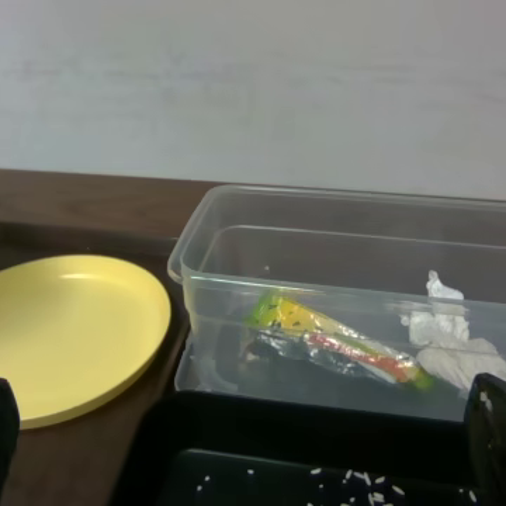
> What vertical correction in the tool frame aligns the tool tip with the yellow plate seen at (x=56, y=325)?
Down 5.3 in.
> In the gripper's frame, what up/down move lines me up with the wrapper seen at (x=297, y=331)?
Down 3.5 in.
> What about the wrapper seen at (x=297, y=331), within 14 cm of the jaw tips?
No.
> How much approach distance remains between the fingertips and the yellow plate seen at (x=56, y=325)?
9.2 in.
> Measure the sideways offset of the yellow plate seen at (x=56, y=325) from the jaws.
Left 5.6 in.
